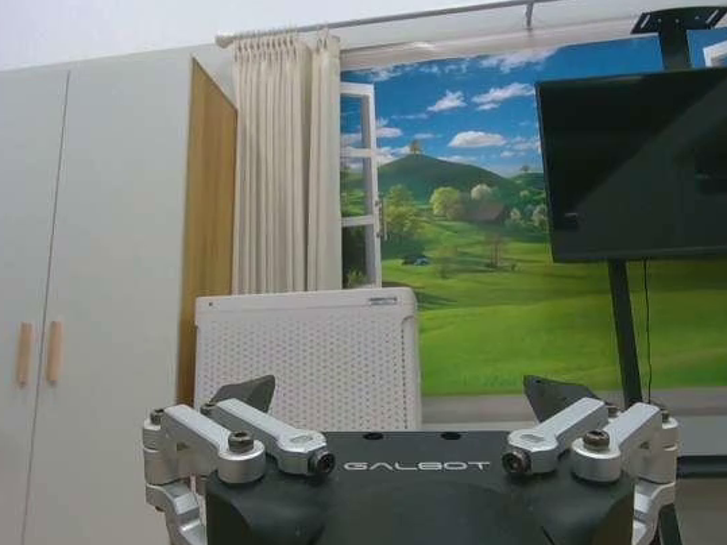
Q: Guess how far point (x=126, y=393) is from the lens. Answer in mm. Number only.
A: 1397
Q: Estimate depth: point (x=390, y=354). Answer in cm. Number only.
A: 127.7
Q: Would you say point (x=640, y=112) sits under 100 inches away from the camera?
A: yes
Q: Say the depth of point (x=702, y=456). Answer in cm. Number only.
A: 153.7
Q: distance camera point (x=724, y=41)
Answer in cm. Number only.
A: 179.7
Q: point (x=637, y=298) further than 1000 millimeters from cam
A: yes
